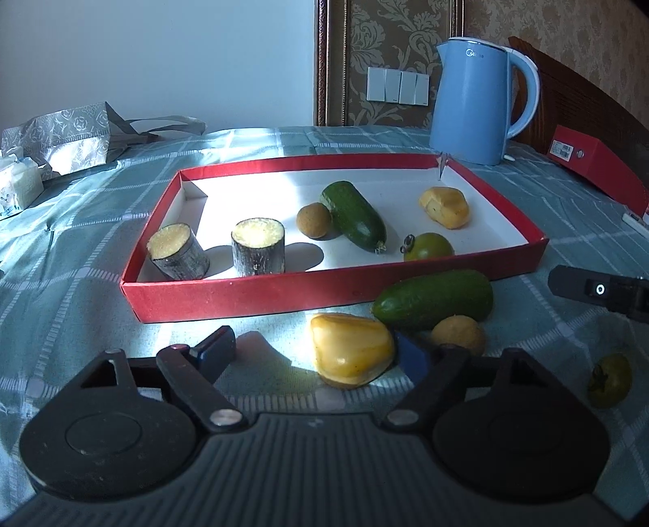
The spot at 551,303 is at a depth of 7.1 in.
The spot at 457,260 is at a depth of 6.9 in.
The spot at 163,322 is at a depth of 6.6 in.
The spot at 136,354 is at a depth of 5.7 in.
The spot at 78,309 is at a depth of 6.4 in.
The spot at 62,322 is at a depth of 6.0 in.
